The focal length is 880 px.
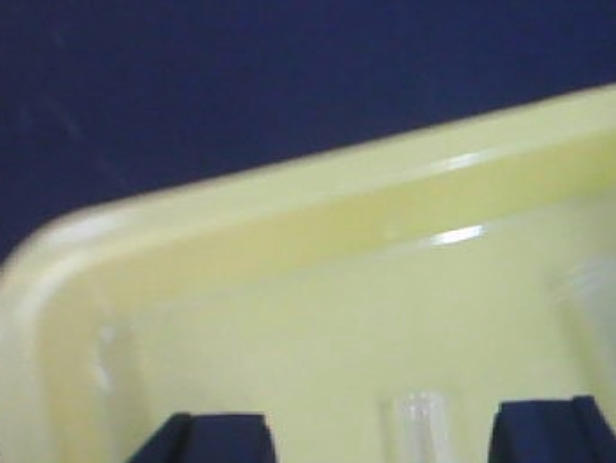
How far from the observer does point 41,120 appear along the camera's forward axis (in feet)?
1.01

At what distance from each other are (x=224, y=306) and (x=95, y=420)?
0.170 ft

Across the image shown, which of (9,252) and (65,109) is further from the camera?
(65,109)

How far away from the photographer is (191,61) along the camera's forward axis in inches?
12.52

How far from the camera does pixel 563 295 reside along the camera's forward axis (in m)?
0.28

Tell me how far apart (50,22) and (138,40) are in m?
0.03

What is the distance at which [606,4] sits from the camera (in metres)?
0.33

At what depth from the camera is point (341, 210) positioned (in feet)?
0.89

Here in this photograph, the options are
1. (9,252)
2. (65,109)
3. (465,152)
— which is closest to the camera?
(465,152)

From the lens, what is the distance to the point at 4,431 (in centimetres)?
23.3

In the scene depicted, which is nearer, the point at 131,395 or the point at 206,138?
the point at 131,395

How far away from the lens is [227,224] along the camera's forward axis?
10.42 inches

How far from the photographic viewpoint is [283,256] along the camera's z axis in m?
0.28

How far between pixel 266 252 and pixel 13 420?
3.43 inches

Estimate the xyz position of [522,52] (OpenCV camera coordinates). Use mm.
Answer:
(79, -65, 320)

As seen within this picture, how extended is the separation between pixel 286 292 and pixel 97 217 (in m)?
0.06

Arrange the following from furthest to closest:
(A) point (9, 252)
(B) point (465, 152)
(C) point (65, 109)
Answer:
1. (C) point (65, 109)
2. (A) point (9, 252)
3. (B) point (465, 152)

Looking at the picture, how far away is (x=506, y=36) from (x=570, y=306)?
105 millimetres

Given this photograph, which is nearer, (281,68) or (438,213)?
(438,213)

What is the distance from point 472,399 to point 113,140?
0.481 ft

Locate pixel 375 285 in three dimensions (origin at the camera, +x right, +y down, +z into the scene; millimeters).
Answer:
(22, 18, 284)

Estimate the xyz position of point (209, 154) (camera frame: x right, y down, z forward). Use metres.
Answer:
(-0.033, -0.026, 0.302)

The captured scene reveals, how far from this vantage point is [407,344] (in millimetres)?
277
